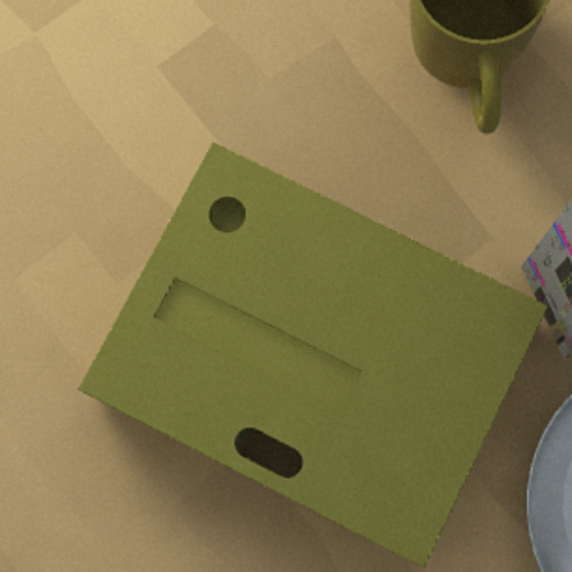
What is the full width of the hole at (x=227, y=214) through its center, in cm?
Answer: About 1.9 centimeters.
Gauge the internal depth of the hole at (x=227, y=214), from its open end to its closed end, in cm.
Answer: About 1.0 centimeters.
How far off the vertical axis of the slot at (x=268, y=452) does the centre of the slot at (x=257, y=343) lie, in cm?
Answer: About 5.5 centimeters.
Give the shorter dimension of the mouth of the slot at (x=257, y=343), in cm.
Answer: About 2.4 centimeters.
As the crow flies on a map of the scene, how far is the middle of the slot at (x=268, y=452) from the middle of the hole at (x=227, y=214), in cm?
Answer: About 12.5 centimeters.
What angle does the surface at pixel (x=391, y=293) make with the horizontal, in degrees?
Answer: About 0 deg.
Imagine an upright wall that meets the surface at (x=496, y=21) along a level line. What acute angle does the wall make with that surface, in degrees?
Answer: About 90 deg.
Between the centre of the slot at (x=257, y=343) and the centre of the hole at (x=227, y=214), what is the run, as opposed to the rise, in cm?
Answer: About 7.0 centimeters.
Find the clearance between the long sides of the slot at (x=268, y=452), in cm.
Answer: About 1.5 centimeters.
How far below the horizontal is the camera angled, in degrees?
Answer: About 80 deg.
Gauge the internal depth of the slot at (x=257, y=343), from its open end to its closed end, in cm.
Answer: About 0.3 centimeters.
